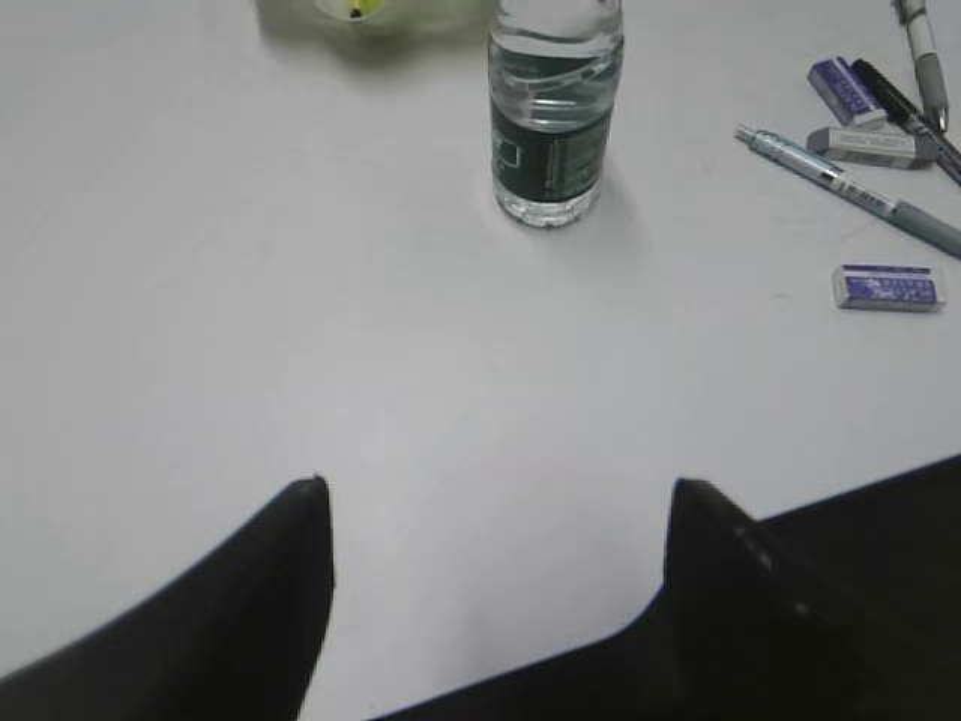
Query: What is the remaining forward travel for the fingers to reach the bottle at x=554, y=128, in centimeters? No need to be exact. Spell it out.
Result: twenty-four centimetres
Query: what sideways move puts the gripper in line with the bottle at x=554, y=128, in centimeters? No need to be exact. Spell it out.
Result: three centimetres right
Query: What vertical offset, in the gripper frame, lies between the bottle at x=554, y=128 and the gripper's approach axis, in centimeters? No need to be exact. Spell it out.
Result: four centimetres up
